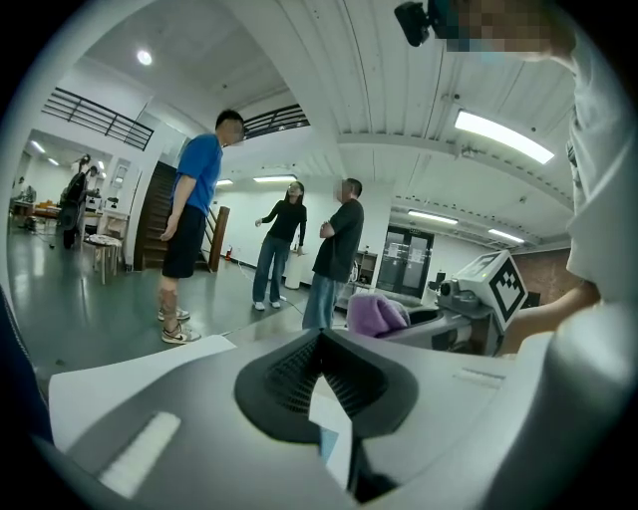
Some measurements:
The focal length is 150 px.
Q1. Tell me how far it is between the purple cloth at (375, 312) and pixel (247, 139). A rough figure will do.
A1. 3.9 m

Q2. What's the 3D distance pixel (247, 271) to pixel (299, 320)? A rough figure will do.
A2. 2.2 m

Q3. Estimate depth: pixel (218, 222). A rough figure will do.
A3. 2.5 m

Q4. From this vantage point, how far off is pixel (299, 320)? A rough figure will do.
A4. 1.7 m

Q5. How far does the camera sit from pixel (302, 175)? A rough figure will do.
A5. 3.5 m

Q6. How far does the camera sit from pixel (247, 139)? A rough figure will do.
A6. 2.7 m

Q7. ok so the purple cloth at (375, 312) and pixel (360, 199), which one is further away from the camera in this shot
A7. pixel (360, 199)

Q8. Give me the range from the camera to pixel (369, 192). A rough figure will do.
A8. 3.0 m

